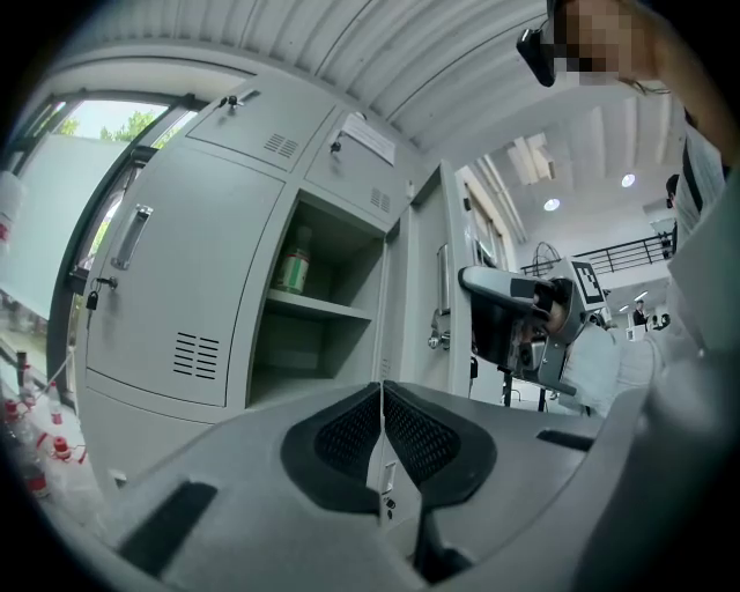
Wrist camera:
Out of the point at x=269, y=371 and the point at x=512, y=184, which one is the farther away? The point at x=512, y=184.
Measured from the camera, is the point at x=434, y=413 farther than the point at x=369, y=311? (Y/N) N.
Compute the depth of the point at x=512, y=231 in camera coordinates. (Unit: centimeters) 480.1 cm.
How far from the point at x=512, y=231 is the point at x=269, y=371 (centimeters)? 699.4 cm.
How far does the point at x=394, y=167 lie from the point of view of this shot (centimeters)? 53.4 cm.
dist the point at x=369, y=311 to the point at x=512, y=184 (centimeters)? 562.4 cm.
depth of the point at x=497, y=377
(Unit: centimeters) 72.2 cm.
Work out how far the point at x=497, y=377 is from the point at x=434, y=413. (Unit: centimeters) 94.3 cm.
